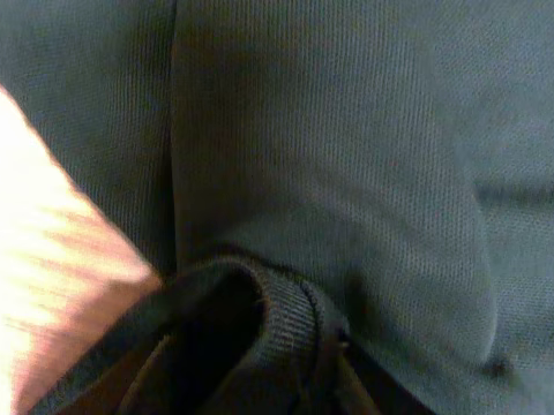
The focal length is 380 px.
### Find the depth of the spot at pixel column 263, row 106. In centimetres, please.
9.4 centimeters

### What's the depth to the spot at pixel column 73, row 226? In centimetres, please.
9.8 centimeters

### Please compute the straight-line distance between the spot at pixel column 402, row 113 and the spot at pixel column 263, row 106. In centimetres, please.
3.5 centimeters

### I'd like the distance from the camera to the spot at pixel column 402, row 113. In centimetres, please.
9.5 centimeters

### Depth to the spot at pixel column 45, row 258, please. In centimetres, please.
9.9 centimeters

### What's the z-distance of the spot at pixel column 260, row 75 from the camera? In centimetres, please.
9.3 centimeters

### If you stretched a string from the spot at pixel column 73, row 226 straight to the spot at pixel column 485, row 240, how long would it be? In centimetres, please.
11.0 centimeters

